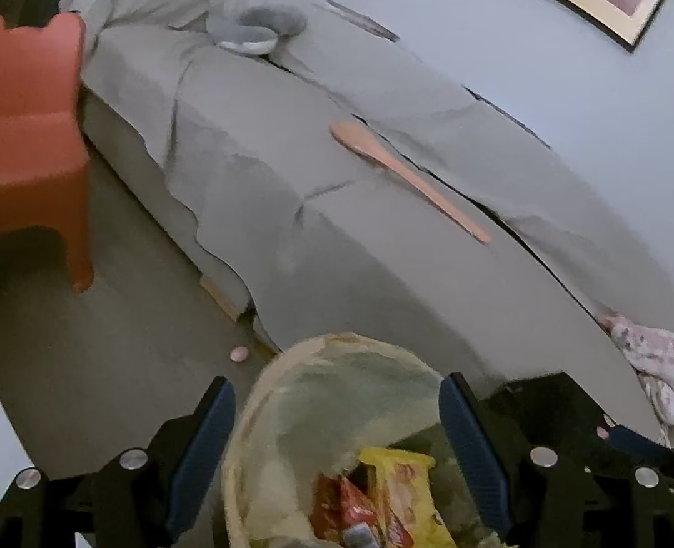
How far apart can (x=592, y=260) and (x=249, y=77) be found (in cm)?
110.4

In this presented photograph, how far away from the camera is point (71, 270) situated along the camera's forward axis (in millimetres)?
716

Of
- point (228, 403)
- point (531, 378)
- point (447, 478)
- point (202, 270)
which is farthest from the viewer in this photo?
point (202, 270)

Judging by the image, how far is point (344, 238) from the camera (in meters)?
0.642

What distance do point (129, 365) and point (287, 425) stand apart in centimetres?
62.4

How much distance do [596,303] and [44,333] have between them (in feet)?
4.702

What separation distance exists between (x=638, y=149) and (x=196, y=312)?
145.3cm

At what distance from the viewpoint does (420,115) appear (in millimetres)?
1103

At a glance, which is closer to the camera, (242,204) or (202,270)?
(242,204)

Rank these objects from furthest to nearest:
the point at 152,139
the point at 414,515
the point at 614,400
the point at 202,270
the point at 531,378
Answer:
the point at 202,270, the point at 152,139, the point at 614,400, the point at 531,378, the point at 414,515

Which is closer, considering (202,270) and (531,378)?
(531,378)

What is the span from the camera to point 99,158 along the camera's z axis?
1.109 meters

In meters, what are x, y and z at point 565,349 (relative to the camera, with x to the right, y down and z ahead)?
(0.468, 0.150, 0.674)

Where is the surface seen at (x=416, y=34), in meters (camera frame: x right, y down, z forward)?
(0.300, -0.916, 1.234)

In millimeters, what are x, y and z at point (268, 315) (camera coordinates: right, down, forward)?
(-142, 85, 782)

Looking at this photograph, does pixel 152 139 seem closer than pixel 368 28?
Yes

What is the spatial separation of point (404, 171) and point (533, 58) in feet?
2.453

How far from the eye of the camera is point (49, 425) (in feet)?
1.744

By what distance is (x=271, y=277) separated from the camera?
0.739m

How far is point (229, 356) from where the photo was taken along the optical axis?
0.839 metres

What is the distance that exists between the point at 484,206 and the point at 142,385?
1.016m

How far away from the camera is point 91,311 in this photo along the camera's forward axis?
74.4cm

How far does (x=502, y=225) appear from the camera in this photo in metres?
1.059
